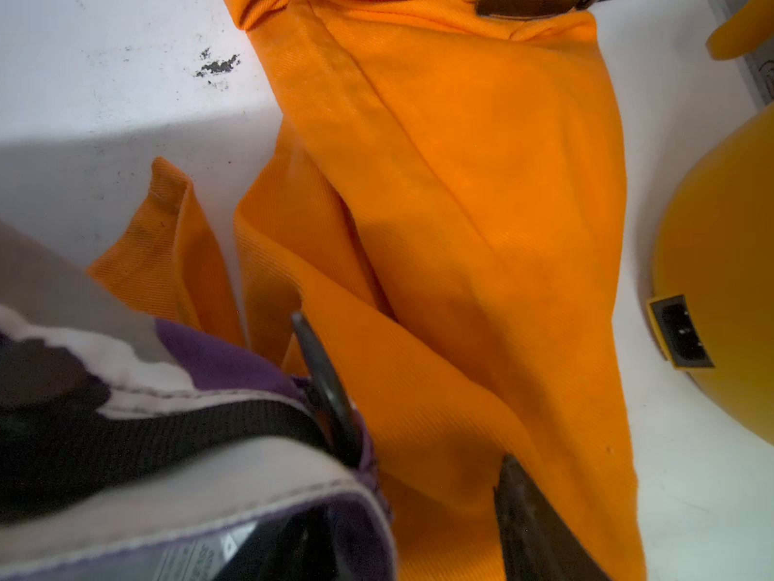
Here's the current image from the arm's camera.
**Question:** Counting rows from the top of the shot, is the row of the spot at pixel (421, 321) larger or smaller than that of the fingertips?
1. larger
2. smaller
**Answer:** 2

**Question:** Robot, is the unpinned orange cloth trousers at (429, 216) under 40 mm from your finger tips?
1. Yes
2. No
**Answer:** 2

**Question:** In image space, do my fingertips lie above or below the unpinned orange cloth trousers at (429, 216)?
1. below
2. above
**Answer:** 1

